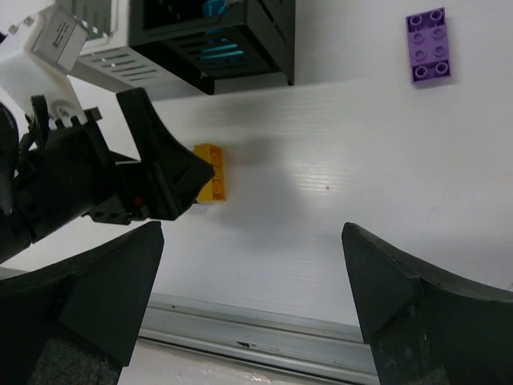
Where in the image can you see a ruler?
not in the image

how far till the fingertips are even with the flat purple lego
Measure in millimetres.
about 197 mm

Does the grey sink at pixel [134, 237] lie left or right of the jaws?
not in view

Point to a metal rail, then give the depth in millimetres.
[264, 333], 349 mm

